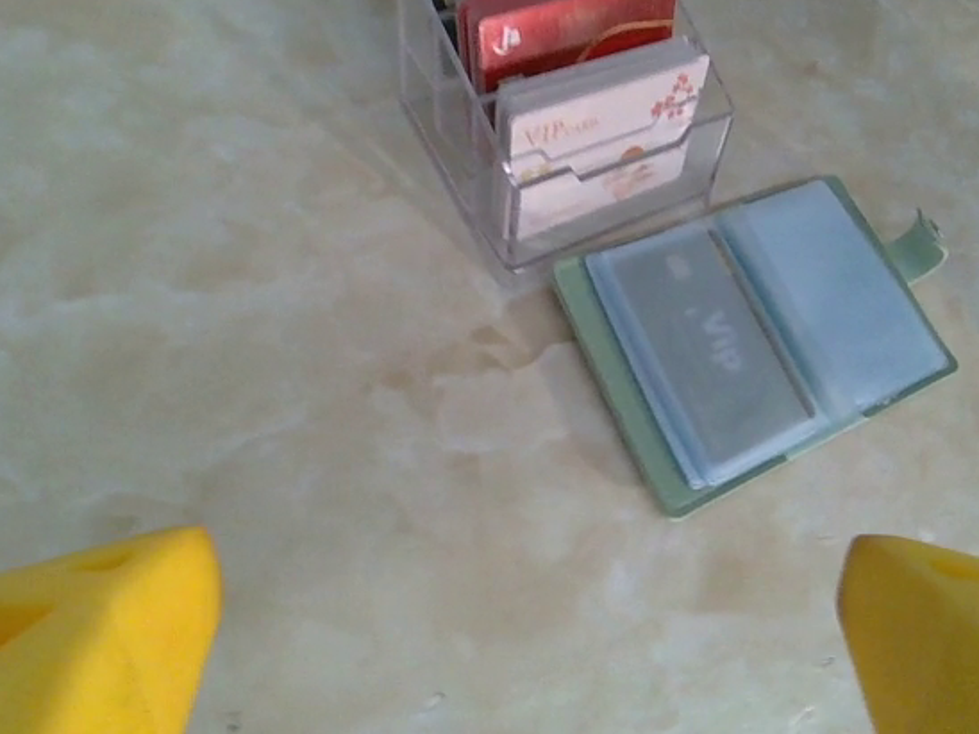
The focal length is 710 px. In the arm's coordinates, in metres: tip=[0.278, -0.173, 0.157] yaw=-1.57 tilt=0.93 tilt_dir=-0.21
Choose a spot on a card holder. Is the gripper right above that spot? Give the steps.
Card holder: pixel (656, 184)
Spot straight below the gripper: (403, 609)
Gap right in the picture ≈ 0.083 m
Gap up in the picture ≈ 0.156 m
Picture right, in the arm's axes = (cos(yaw), sin(yaw)) = (cos(-1.57), sin(-1.57)) = (0.001, -1.000)
Picture up, in the arm's axes = (-sin(yaw), cos(yaw)) = (1.000, 0.001)
Move = gap right × picture right + gap up × picture up = 0.083 × (0.001, -1.000) + 0.156 × (1.000, 0.001) = (0.156, -0.083) m
Target = tip + move = (0.278, -0.173) + (0.156, -0.083) = (0.434, -0.256) m
Length of the move = √(0.156² + (-0.083)²) = 0.177 m
Lined up (within 0.02 m)? 0.177 ≥ 0.02, so no
